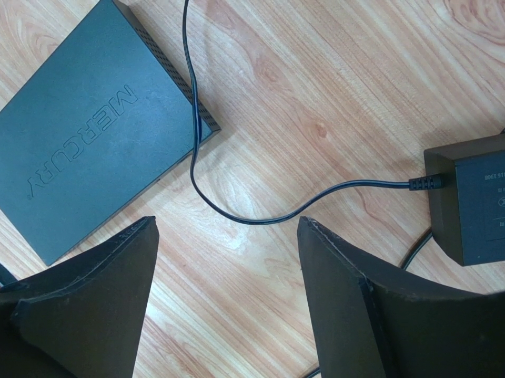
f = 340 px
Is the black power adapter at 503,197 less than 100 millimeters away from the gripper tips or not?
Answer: no
